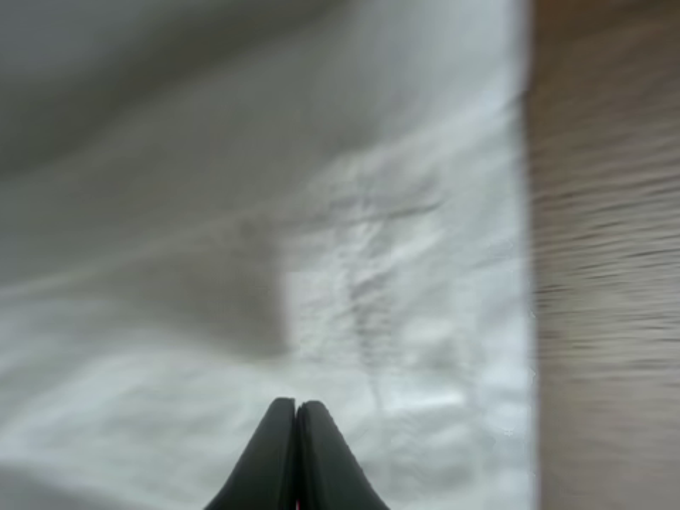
> Where along the depth axis is point (237, 70), counting from the camera?
(a) 30.9 centimeters
(b) 16.6 centimeters
(c) 4.8 centimeters
(d) 8.9 centimeters
(d) 8.9 centimeters
> Along the viewing direction, how far away is point (540, 221)?
(a) 17.6 centimeters
(b) 9.7 centimeters
(c) 5.3 centimeters
(d) 32.0 centimeters
(b) 9.7 centimeters
> From the camera's point of view, which is nearer: point (148, 295) or point (354, 482)?
(a) point (148, 295)
(b) point (354, 482)
(b) point (354, 482)
> How far off is point (465, 319) from whoever took this picture?
(a) 6.0 centimeters
(b) 20.1 centimeters
(c) 11.0 centimeters
(d) 36.8 centimeters
(c) 11.0 centimeters
> How far into the scene is point (632, 184), counting from the camera?
(a) 9.2 centimeters
(b) 14.6 centimeters
(a) 9.2 centimeters
> what is distance of point (543, 228) to the camera
(a) 2.3 centimeters
(b) 9.8 centimeters
(c) 20.2 centimeters
(d) 4.7 centimeters
(b) 9.8 centimeters
> What's the straight distance from point (465, 319) over to point (237, 70)?
(a) 15.2 centimeters
(b) 7.4 centimeters
(c) 3.6 centimeters
(b) 7.4 centimeters
